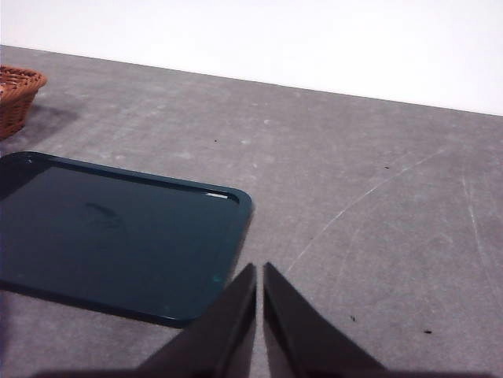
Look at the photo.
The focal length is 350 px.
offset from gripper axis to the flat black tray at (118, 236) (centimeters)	left: 12, down: 7
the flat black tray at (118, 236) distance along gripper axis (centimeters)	16
